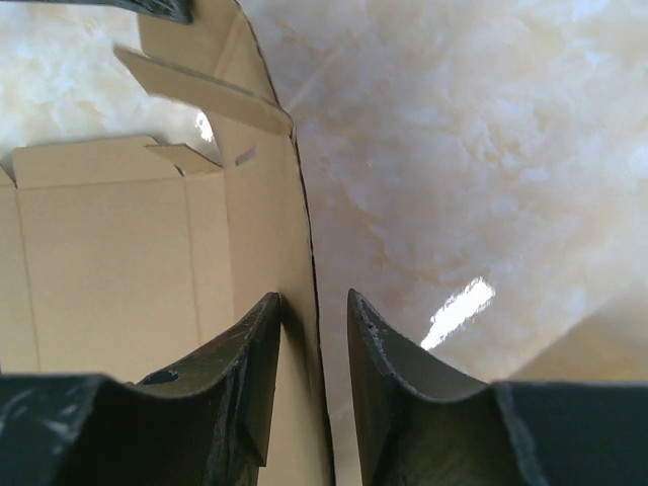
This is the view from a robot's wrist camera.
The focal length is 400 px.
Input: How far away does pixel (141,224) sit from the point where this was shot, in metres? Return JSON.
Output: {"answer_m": 0.244}
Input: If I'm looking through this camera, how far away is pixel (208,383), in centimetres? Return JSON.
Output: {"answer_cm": 6.9}
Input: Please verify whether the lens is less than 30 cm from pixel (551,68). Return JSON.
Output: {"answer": true}
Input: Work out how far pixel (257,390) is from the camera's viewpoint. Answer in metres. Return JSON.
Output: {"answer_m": 0.087}
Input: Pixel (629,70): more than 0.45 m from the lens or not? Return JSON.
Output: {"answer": false}
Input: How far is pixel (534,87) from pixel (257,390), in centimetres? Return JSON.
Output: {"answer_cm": 20.0}
